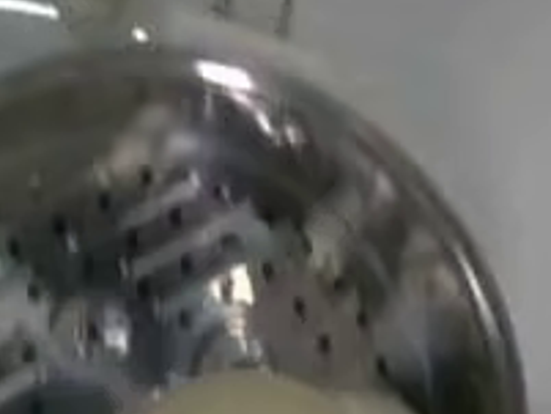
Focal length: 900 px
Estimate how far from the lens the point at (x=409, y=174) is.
approx. 39.6 cm
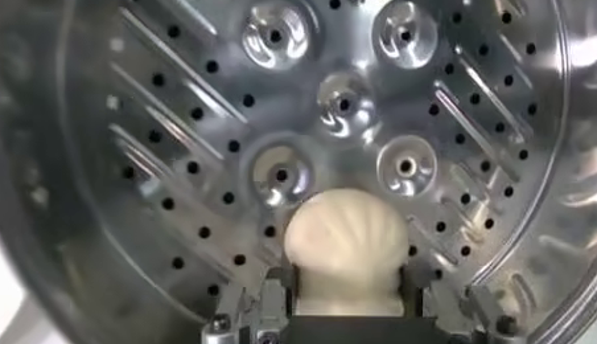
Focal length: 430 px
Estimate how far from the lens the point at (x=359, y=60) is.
approx. 23.0 cm
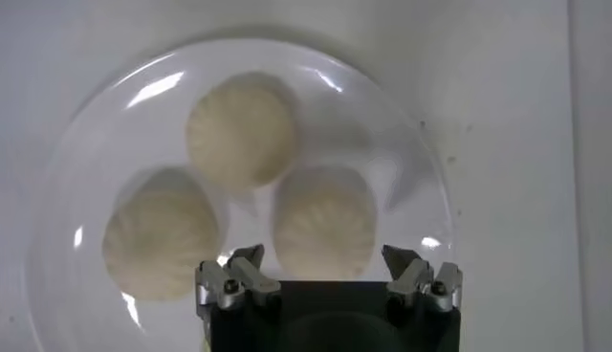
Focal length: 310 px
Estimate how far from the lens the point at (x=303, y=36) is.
approx. 25.1 cm
